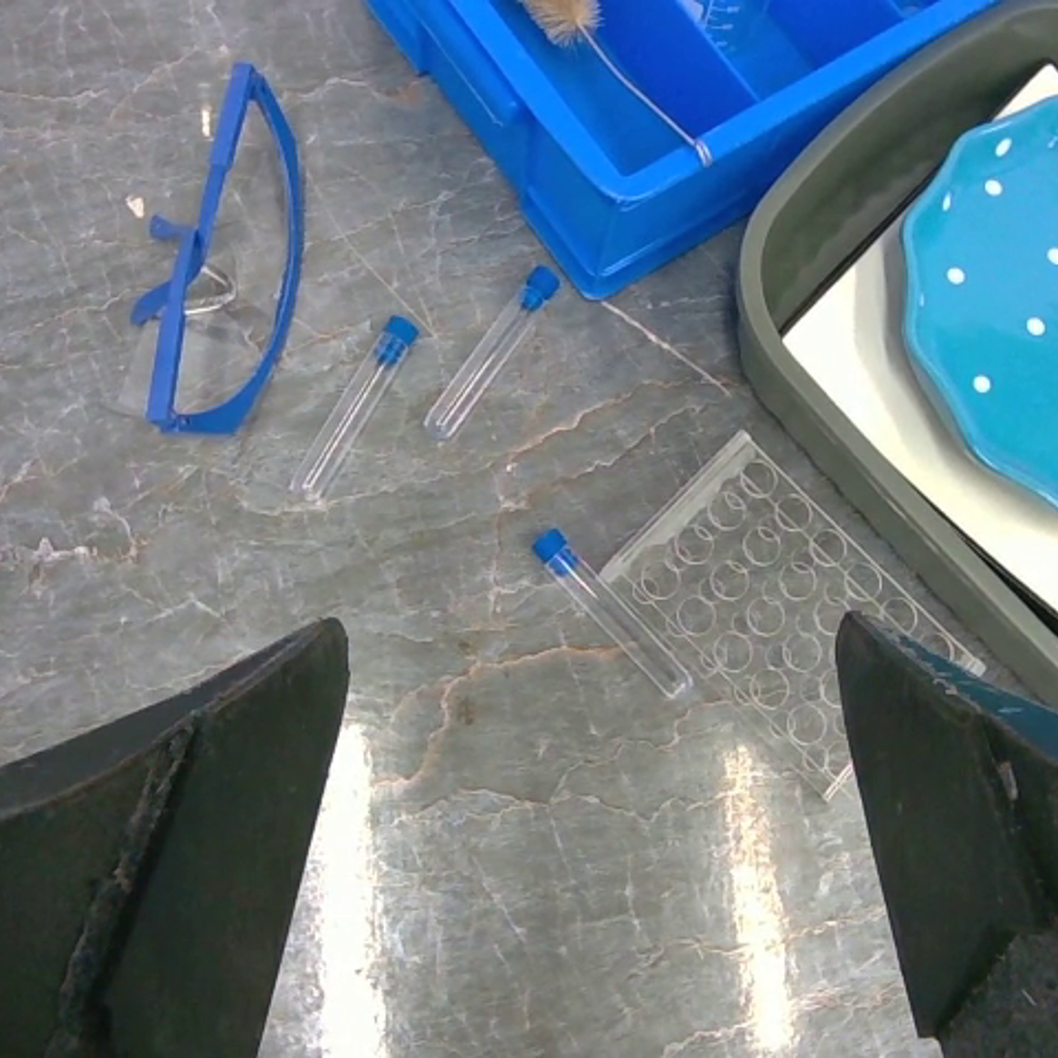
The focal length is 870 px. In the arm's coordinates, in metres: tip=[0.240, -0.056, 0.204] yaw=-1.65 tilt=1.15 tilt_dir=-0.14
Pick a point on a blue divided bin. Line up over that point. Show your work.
Blue divided bin: at (547, 115)
Where the gripper would land: (528, 713)
Error right in the picture ≈ -0.002 m
Error up in the picture ≈ 0.199 m
Picture right, in the arm's axes = (cos(yaw), sin(yaw)) = (cos(-1.65), sin(-1.65)) = (-0.079, -0.997)
Picture up, in the arm's axes = (-sin(yaw), cos(yaw)) = (0.997, -0.079)
Move = error right · picture right + error up · picture up = -0.002 · (-0.079, -0.997) + 0.199 · (0.997, -0.079) = (0.199, -0.014) m
Target = tip + move = (0.240, -0.056) + (0.199, -0.014) = (0.439, -0.070) m
Distance to move = √(0.199² + (-0.014)²) = 0.199 m
Lined up to begin with (within 0.02 m)? 0.199 ≥ 0.02, so no
